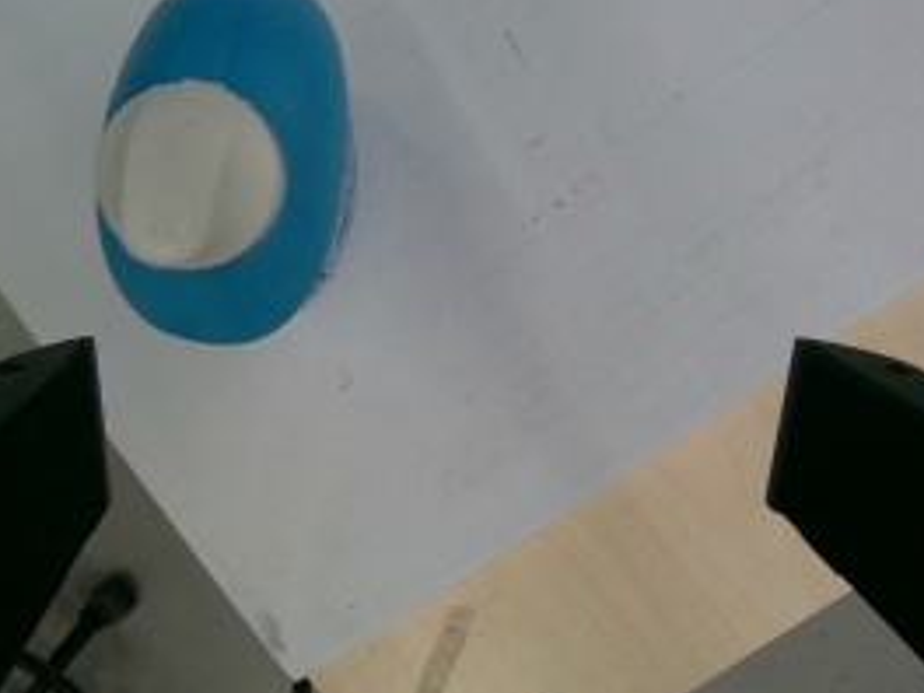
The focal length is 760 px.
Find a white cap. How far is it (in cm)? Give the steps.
Location: (190, 166)
Opposite edges: (190, 82), (190, 267)
Span in the image = 267 - 82 = 185 px
Physical span ≈ 3.2 cm
Distance = focal length · physical span / span in the image = 760 · 3.2 / 185 = 13.1 cm
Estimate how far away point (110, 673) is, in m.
1.07
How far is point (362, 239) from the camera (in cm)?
32.0
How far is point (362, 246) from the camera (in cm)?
32.0
